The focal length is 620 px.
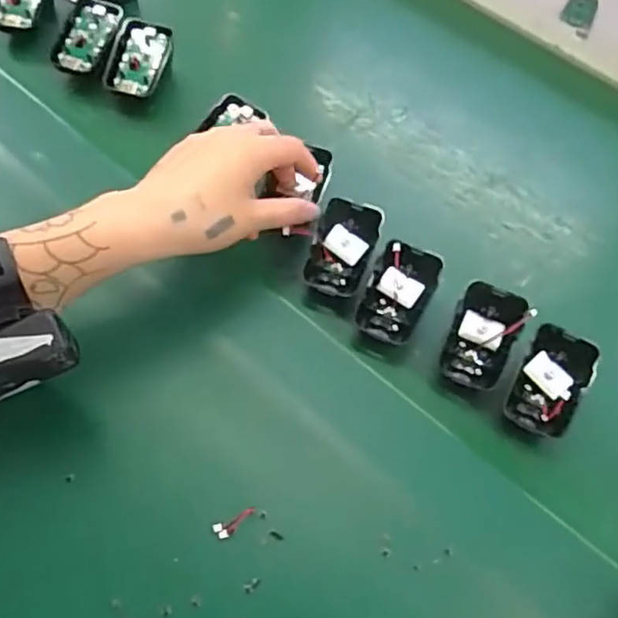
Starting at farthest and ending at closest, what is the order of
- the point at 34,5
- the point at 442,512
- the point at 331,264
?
the point at 34,5 > the point at 331,264 > the point at 442,512

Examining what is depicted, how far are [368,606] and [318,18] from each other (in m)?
0.650

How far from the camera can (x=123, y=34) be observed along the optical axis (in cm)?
53.4

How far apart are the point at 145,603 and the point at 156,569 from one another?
0.059ft

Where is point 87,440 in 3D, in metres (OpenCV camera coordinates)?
(-0.136, 0.082, 0.380)

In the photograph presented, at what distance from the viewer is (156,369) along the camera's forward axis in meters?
0.415

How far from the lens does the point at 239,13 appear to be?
791 millimetres

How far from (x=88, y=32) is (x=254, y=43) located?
0.980 feet

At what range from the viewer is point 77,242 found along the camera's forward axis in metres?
0.350

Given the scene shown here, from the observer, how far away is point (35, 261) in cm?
34.7

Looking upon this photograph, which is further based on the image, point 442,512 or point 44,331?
point 442,512

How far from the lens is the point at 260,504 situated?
36.6 centimetres

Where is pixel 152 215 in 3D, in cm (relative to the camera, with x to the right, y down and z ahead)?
(-9.0, -5.3, 36.0)

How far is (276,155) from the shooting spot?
0.414 m

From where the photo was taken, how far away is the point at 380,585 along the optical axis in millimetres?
344

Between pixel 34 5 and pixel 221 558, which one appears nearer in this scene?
pixel 221 558

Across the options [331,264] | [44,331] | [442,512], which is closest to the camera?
[44,331]

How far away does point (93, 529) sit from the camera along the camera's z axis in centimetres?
35.3

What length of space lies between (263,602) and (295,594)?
0.018 m

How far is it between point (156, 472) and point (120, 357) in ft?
0.282

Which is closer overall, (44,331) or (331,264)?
(44,331)

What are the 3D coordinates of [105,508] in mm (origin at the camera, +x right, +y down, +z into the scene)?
(-118, 117, 359)

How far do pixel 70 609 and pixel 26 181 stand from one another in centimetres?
33.7
